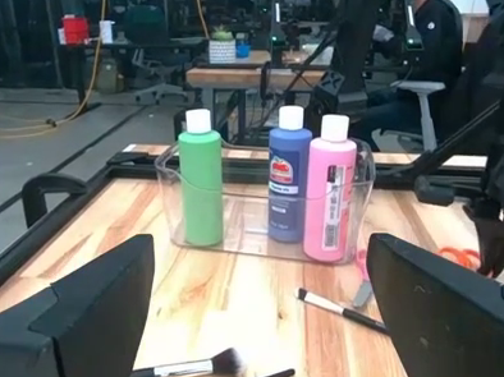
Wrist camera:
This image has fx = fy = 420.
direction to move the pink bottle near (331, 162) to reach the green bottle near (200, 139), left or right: left
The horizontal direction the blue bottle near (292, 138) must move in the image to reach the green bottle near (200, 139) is left.
